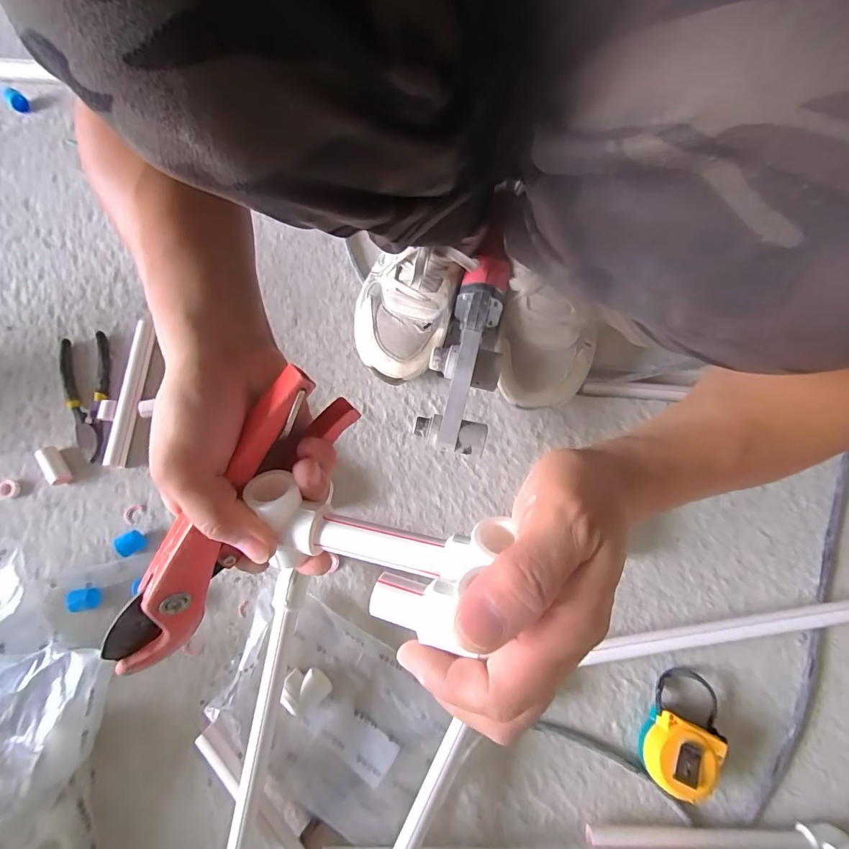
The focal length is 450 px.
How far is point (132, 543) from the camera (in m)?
0.473
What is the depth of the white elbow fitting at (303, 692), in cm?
44.4
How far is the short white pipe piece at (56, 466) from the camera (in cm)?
50.2
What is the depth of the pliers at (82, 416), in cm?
52.6
